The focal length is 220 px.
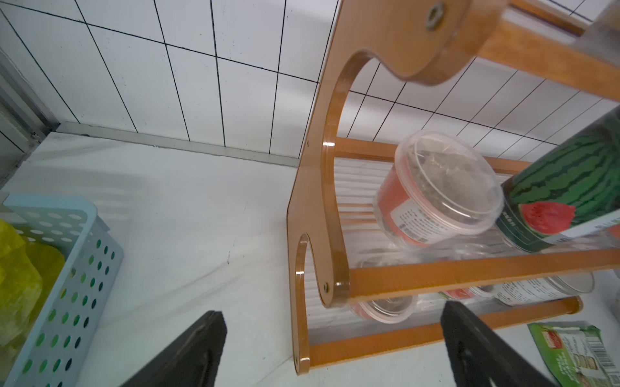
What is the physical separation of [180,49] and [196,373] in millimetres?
325

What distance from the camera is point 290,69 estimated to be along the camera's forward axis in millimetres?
298

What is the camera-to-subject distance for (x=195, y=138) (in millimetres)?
370

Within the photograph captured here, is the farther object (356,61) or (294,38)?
(294,38)

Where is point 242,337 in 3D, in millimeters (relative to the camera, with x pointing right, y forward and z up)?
(-84, 249, -156)

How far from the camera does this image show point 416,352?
11.48 inches

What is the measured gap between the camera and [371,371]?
26.5cm

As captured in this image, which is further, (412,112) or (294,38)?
(412,112)

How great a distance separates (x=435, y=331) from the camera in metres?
0.30

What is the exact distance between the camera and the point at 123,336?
221 mm

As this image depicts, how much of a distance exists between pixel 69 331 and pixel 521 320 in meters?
0.55

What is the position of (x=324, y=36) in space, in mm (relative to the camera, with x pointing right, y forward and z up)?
(11, 270, 182)

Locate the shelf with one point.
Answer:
[322, 201]

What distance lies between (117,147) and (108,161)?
26 mm

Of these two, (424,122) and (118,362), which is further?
(424,122)

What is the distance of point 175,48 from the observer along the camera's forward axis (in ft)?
0.88

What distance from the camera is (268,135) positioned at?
37.7 cm

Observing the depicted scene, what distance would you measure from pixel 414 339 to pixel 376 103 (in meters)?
0.31
